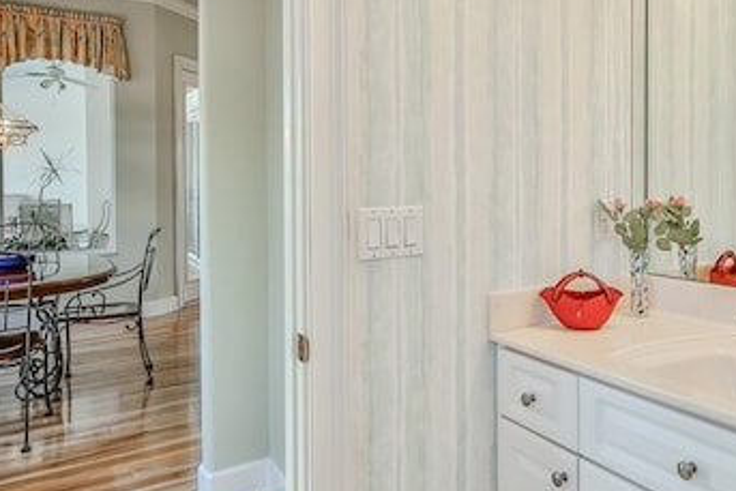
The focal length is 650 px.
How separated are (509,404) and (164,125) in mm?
5485

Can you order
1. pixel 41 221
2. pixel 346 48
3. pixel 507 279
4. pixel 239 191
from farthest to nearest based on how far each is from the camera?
pixel 41 221
pixel 239 191
pixel 507 279
pixel 346 48

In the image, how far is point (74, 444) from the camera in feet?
11.4

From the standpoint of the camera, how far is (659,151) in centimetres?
183

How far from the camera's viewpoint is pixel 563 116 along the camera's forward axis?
1.72 m

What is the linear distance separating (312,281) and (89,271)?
10.2ft

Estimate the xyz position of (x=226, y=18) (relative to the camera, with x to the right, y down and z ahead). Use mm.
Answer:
(-536, -901, 2689)

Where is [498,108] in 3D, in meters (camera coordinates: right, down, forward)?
(0.34, -0.35, 1.61)

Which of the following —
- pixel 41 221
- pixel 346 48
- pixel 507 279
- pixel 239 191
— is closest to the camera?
pixel 346 48

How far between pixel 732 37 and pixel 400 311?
1.21m

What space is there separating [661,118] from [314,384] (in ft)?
4.10

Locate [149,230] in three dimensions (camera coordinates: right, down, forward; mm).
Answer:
(-1910, -152, 6401)

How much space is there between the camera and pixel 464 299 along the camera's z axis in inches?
63.3

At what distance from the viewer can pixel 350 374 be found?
149cm

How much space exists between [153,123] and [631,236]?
539 cm

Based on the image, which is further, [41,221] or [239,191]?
[41,221]

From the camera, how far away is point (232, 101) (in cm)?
274

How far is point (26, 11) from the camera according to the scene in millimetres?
5538

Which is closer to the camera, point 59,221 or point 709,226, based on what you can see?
point 709,226

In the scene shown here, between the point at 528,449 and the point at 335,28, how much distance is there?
1049 millimetres

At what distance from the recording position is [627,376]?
4.04 feet

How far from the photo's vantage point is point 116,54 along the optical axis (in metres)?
5.91
